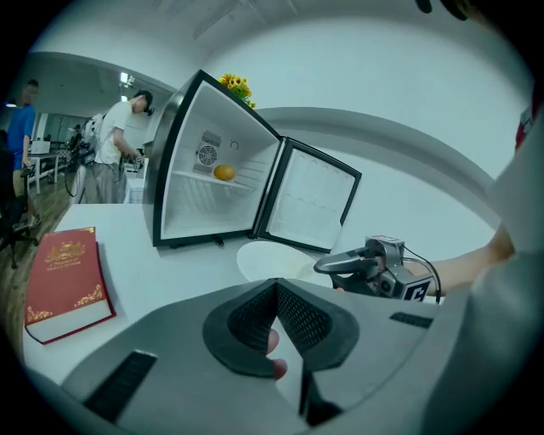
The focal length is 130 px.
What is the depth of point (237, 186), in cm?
48.3
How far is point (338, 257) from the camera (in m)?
0.199
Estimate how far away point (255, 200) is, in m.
0.572
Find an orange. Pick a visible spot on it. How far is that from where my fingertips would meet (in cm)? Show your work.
Where the fingertips would meet: at (282, 275), depth ≈ 11.0 cm
Orange: at (224, 172), depth ≈ 45.8 cm
Ahead = object depth - fingertip depth = 45.8 - 11.0 = 34.8 cm
Right of the fingertips ≈ -19.4 cm
Down from the fingertips ≈ -22.3 cm
Distance = sqrt(ahead^2 + right^2 + down^2) = sqrt(34.8^2 + (-19.4)^2 + (-22.3)^2) = 45.7 cm
